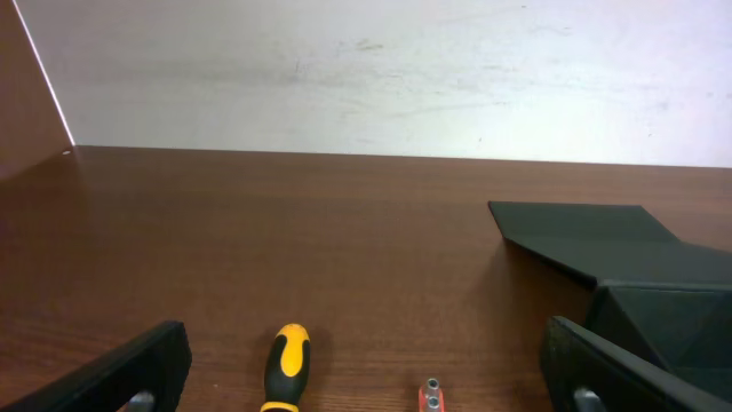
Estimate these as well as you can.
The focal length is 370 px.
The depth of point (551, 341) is 9.0 centimeters.
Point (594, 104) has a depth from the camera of 57.0 centimeters.
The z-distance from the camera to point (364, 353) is 29.2 centimeters.
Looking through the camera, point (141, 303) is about 33.2 centimeters away.
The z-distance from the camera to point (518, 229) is 44.4 centimeters.
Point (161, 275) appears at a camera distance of 36.6 centimeters.
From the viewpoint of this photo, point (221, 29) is 54.1 centimeters away.
